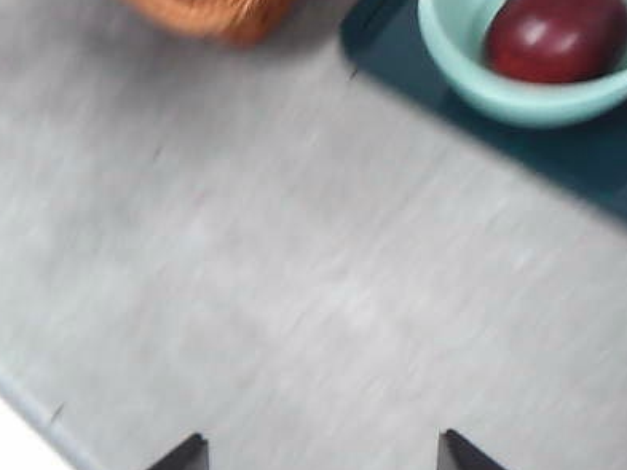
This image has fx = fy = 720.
Let me know whether the surface at x=428, y=133 is farther from the camera than 70 centimetres.
=> nope
Is the surface at x=249, y=306 or is the surface at x=145, y=104 the farther one from the camera? Tell me briefly.
=> It's the surface at x=145, y=104.
Distance between the surface at x=145, y=104 and the surface at x=249, y=306 please
Roughly is fine. Tell me briefly.
=> Roughly 15 centimetres in a straight line.
So which is further, the surface at x=78, y=142 or the surface at x=399, y=450? Tell me briefly.
=> My answer is the surface at x=78, y=142.
